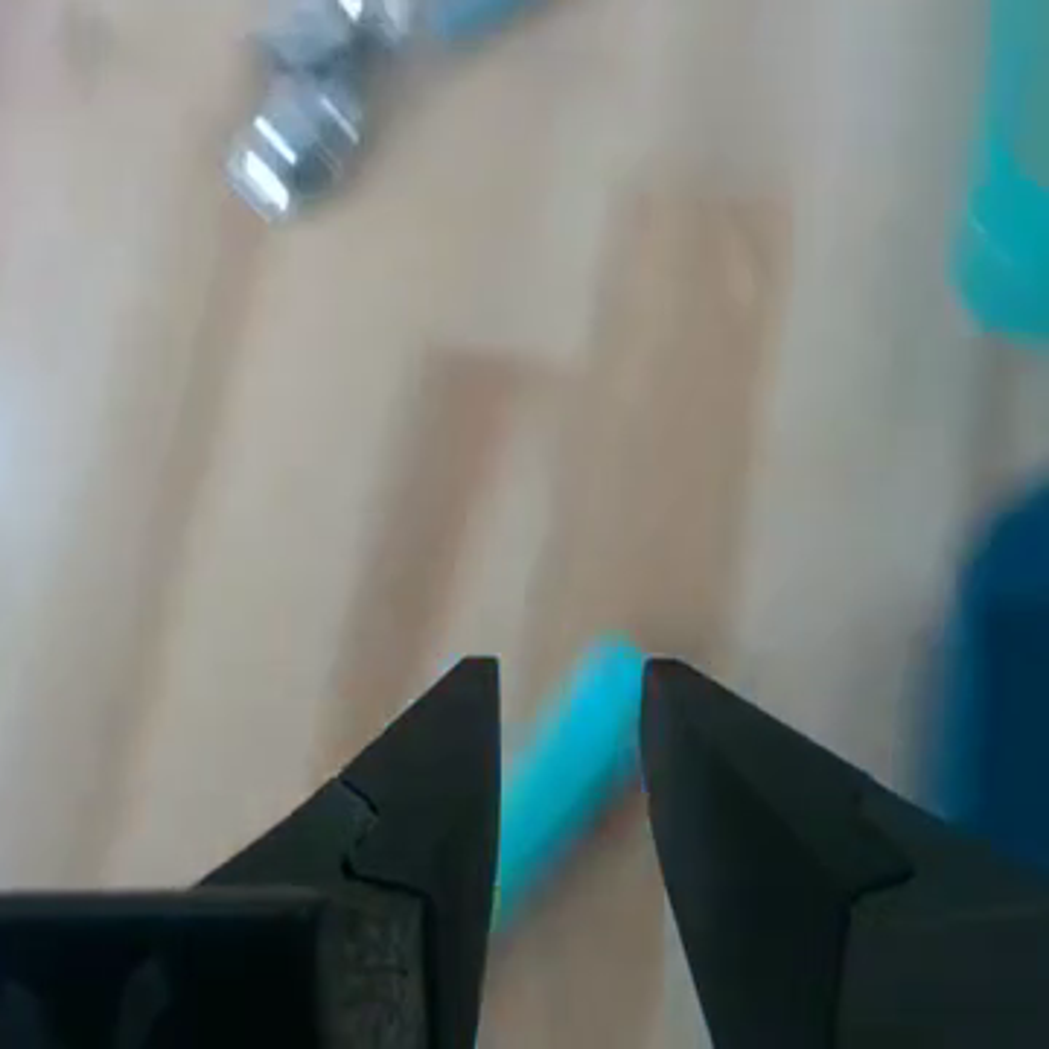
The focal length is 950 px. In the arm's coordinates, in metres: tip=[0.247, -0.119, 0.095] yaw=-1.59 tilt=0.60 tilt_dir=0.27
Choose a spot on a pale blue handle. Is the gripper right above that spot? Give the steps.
Pale blue handle: pixel (549, 785)
Where the gripper would land: (623, 719)
Offset right in the picture: about -0.017 m
Offset up in the picture: about -0.013 m
Picture right, in the arm's axes = (cos(yaw), sin(yaw)) = (cos(-1.59), sin(-1.59)) = (-0.019, -1.000)
Picture up, in the arm's axes = (-sin(yaw), cos(yaw)) = (1.000, -0.019)
Move = offset right * picture right + offset up * picture up = -0.017 * (-0.019, -1.000) + (-0.013) * (1.000, -0.019) = (-0.013, 0.017) m
New position = tip + move = (0.247, -0.119) + (-0.013, 0.017) = (0.234, -0.102) m
Distance to move = sqrt((-0.013)^2 + 0.017^2) = 0.021 m
Lined up (within 0.02 m)? 0.021 >= 0.02, so no
